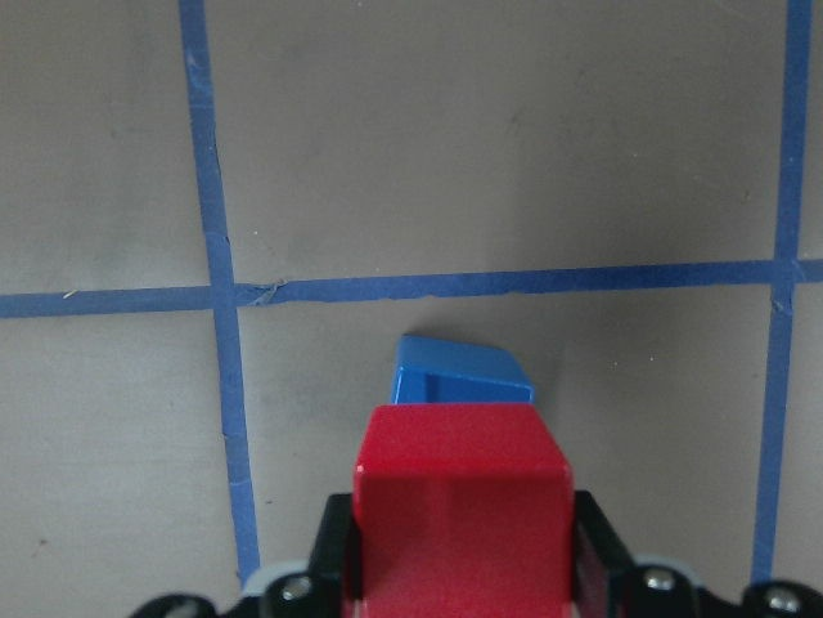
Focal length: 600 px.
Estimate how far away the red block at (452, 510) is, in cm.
13.5
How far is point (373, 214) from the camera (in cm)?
24.6
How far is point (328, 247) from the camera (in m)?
0.25
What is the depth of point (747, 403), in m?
0.26
